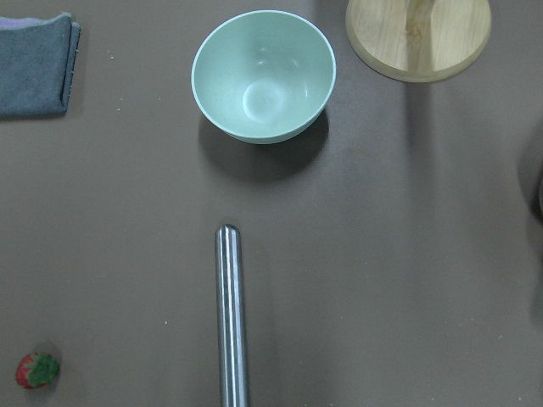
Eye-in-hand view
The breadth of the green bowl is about 5.2 inches.
